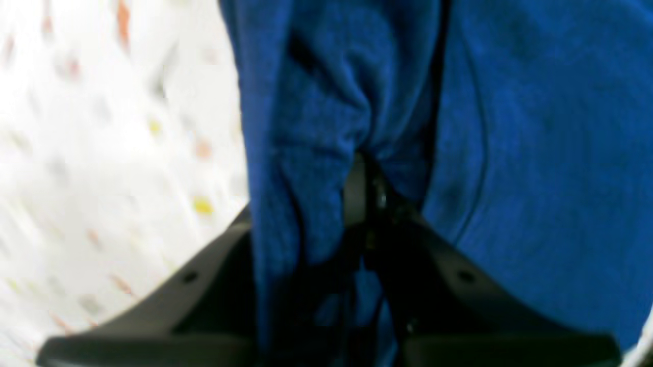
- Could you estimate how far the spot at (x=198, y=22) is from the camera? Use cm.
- 11.1 cm
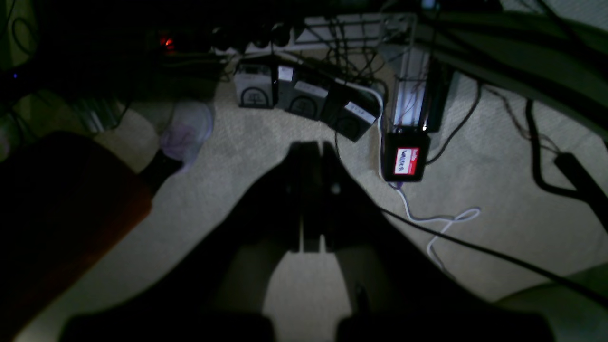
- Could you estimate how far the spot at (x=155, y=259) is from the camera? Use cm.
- 106.0 cm
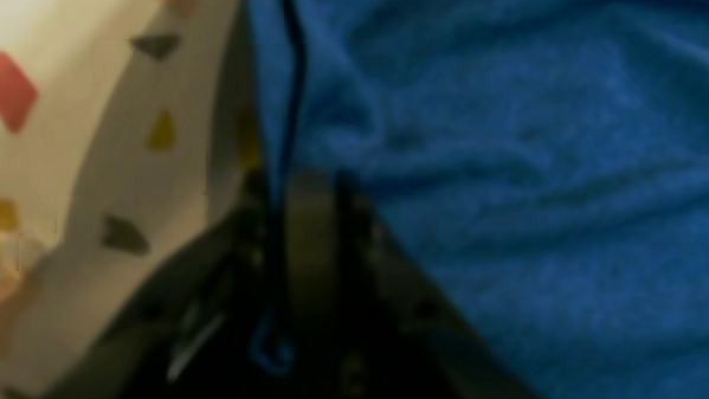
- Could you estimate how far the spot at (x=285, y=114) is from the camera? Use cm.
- 12.9 cm
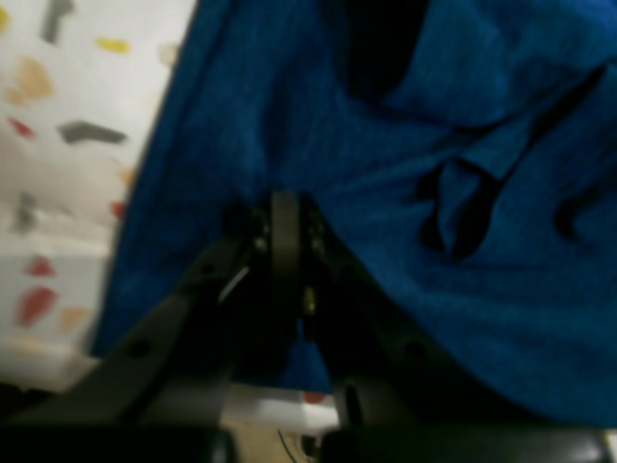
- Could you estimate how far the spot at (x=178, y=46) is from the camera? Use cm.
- 11.6 cm
